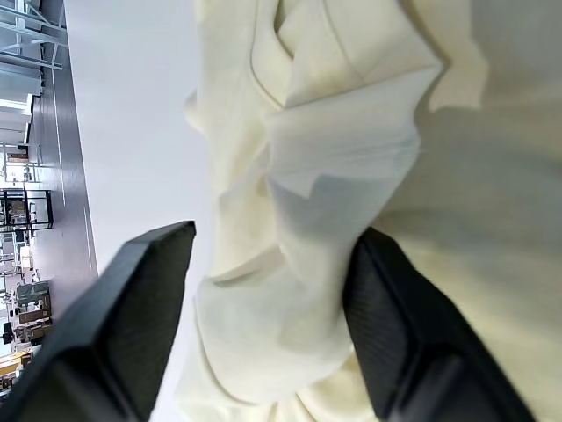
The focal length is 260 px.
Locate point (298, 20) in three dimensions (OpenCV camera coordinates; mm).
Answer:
(7, -81, 107)

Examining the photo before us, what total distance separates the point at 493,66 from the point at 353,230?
0.204 feet

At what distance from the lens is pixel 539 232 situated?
72 millimetres

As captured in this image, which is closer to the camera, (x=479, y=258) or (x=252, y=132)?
(x=479, y=258)

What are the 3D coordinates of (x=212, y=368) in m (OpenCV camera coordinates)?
(-0.030, 0.064, 0.118)

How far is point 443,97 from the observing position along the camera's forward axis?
8.0cm

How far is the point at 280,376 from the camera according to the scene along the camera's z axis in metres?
0.093

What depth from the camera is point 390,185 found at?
0.075 m

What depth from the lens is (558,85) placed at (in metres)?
0.067

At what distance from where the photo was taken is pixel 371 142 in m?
0.076

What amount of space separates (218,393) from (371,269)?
104 mm

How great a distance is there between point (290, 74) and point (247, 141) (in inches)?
1.45

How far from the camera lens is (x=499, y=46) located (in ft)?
0.244

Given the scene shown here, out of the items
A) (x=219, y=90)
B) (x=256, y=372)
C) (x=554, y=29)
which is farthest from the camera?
(x=219, y=90)

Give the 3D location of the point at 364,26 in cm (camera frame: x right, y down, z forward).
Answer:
(2.5, -5.9, 7.9)

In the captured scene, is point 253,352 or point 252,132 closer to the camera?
point 253,352

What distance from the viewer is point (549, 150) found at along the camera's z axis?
0.070 m

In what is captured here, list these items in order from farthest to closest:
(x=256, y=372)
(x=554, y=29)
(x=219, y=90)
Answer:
(x=219, y=90)
(x=256, y=372)
(x=554, y=29)

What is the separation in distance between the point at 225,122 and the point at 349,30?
0.079 metres

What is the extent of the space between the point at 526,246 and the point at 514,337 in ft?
0.086

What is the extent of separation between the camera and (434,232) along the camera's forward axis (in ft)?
0.270

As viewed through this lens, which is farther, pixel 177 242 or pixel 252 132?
pixel 252 132

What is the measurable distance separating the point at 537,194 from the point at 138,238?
0.113 meters
